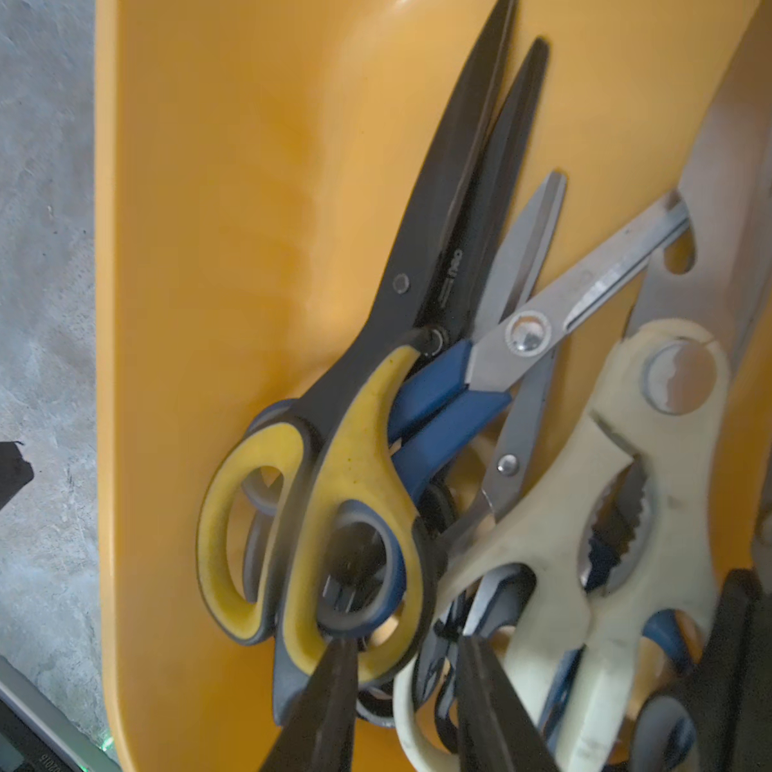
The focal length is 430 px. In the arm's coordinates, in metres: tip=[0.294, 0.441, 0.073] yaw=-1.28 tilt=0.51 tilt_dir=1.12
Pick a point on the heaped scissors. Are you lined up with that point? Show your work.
Heaped scissors: at (362, 468)
Spot straight below the gripper: (428, 622)
Gap right in the picture ≈ -0.018 m
Gap up in the picture ≈ 0.034 m
Picture right, in the arm's axes = (cos(yaw), sin(yaw)) = (cos(-1.28), sin(-1.28)) = (0.287, -0.958)
Picture up, in the arm's axes = (-sin(yaw), cos(yaw)) = (0.958, 0.287)
Move = gap right × picture right + gap up × picture up = -0.018 × (0.287, -0.958) + 0.034 × (0.958, 0.287) = (0.027, 0.027) m
Target = tip + move = (0.294, 0.441) + (0.027, 0.027) = (0.321, 0.468) m
Distance to move = √(0.027² + 0.027²) = 0.038 m
Lined up (within 0.02 m)? 0.038 ≥ 0.02, so no
